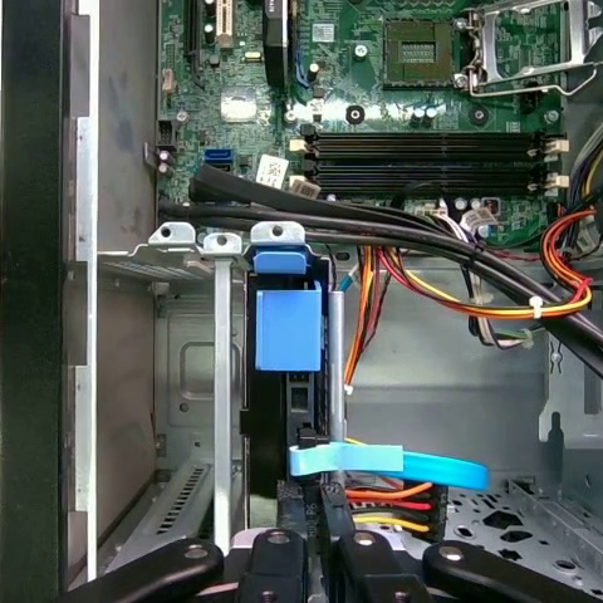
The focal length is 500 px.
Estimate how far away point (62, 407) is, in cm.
14.5
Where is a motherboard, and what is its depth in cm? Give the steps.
Location: (325, 99)
Endpoints: (160, 117), (562, 124)
Apparent size = √((562 - 160)² + (124 - 117)²) = 402 px
Actual size ≈ 24.4 cm
Distance from the camera = focal length × actual size / apparent size = 500 × 24.4 / 402 = 30.3 cm
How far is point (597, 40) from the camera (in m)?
0.271
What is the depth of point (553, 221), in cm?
29.4
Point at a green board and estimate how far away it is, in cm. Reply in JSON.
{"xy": [253, 126], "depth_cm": 30.1}
